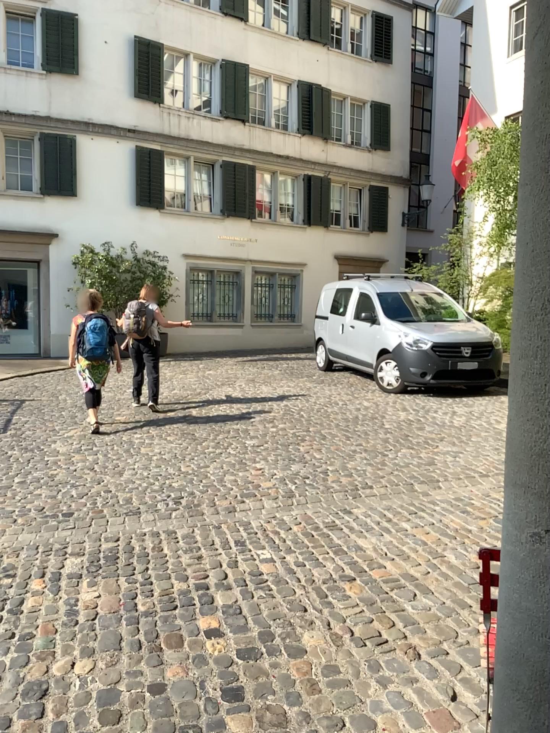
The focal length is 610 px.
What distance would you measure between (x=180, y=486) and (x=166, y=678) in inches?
94.8

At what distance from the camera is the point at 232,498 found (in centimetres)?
451

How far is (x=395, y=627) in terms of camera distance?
106 inches

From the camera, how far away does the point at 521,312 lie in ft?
3.70

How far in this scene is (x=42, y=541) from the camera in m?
3.72

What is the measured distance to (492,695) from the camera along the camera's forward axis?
1.22 metres

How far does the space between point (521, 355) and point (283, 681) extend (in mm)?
1775

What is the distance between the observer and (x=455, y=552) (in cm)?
349

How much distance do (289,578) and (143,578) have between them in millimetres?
772

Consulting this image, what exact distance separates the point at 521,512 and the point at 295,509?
3.23 metres

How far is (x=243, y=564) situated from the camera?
11.2ft

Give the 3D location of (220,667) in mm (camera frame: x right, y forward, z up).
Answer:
(-221, 2443, -1207)

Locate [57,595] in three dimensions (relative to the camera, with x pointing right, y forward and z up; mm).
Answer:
(-1093, 3062, -1155)

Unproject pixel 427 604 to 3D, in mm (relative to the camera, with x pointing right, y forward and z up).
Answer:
(710, 2889, -1130)

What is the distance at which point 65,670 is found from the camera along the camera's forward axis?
244cm

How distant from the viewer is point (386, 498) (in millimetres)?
4461
